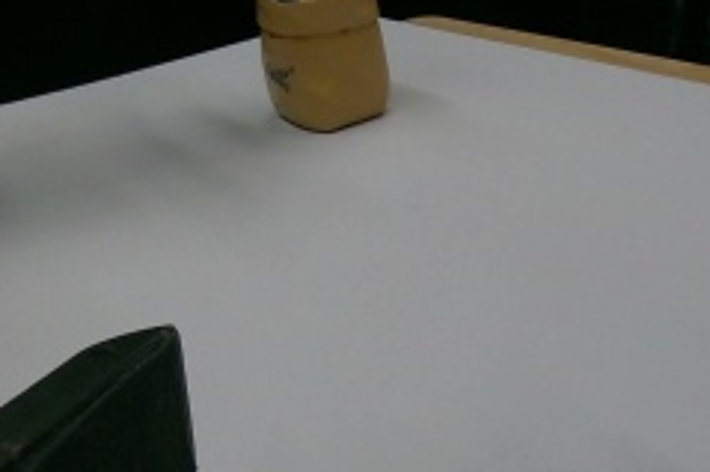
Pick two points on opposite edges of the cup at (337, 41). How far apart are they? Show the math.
Actual size ≈ 7.1 cm
Edges: (263, 53), (380, 35)
Apparent size = sqrt((380 - 263)^2 + (53 - 35)^2) = 118 px
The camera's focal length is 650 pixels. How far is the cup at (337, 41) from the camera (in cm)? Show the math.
Distance from the camera = focal length * actual size / apparent size = 650 * 7.1 / 118 = 39.1 cm
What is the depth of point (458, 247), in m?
0.281
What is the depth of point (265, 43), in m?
0.384
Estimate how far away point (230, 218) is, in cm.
31.8
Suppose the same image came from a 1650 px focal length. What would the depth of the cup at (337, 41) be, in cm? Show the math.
Distance from the camera = focal length * actual size / apparent size = 1650 * 7.1 / 118 = 99.3 cm
